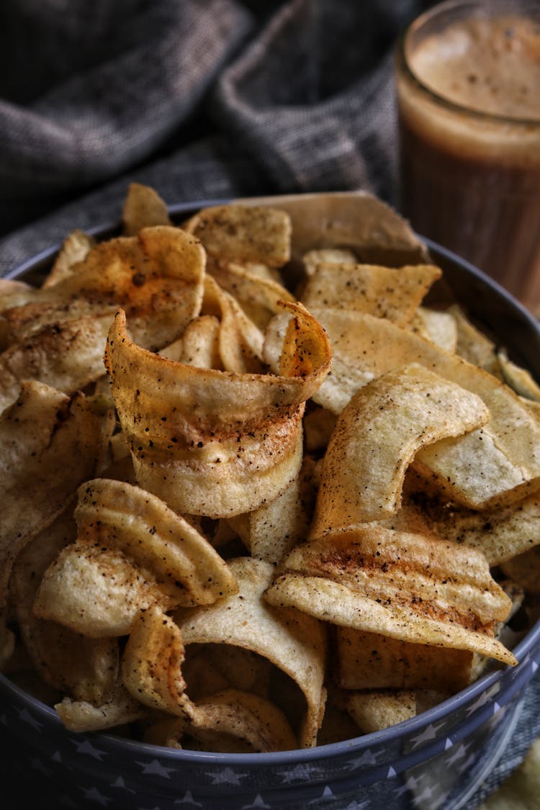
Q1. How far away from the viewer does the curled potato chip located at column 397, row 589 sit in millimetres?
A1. around 363 mm

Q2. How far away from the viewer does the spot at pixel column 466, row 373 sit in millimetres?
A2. around 398 mm

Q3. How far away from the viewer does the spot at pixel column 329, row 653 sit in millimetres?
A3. around 370 mm

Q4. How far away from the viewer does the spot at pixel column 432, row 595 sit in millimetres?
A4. around 366 mm

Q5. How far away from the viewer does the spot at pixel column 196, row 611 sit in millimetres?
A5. around 361 mm

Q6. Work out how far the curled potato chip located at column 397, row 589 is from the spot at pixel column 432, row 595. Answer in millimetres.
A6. around 10 mm

